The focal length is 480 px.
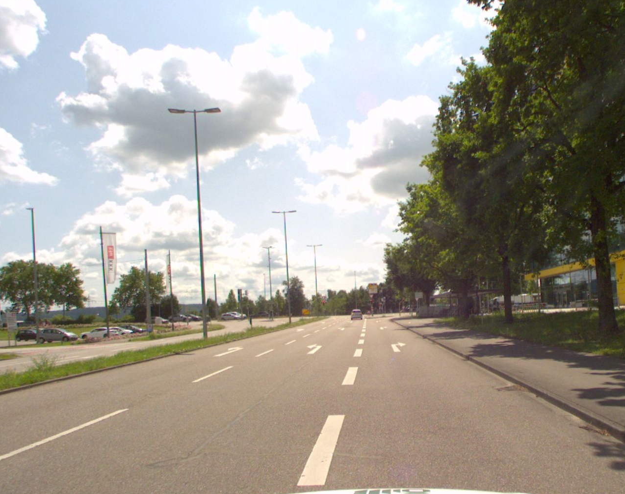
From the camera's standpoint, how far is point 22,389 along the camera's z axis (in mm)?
11260

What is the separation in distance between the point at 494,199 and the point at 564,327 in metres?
7.19

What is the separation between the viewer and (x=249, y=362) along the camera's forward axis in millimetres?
15524

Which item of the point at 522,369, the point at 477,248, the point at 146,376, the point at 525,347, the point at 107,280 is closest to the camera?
the point at 522,369

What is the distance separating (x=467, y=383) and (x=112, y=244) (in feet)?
161

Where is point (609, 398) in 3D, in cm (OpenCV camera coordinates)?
(436, 217, 623)

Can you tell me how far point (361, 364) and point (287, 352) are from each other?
223 inches

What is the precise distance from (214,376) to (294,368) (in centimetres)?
227

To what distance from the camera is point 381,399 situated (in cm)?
793

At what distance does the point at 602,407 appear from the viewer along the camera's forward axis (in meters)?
5.76

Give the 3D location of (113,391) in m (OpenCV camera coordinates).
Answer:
(-4.15, 3.05, 10.55)

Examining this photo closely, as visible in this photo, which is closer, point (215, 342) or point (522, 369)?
point (522, 369)

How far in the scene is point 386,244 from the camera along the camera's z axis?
4042 cm

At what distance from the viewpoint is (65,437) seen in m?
6.50

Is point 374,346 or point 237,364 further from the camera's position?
point 374,346

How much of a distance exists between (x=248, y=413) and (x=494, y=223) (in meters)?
15.6

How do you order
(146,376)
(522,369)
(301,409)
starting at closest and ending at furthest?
(301,409) → (522,369) → (146,376)

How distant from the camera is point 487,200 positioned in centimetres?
1645

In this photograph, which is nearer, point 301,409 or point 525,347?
point 301,409

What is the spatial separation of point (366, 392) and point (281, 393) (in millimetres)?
1655

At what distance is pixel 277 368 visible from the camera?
43.5 ft

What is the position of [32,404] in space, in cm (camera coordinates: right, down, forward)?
(-502, 289, 927)

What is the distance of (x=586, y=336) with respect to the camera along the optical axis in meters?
16.4
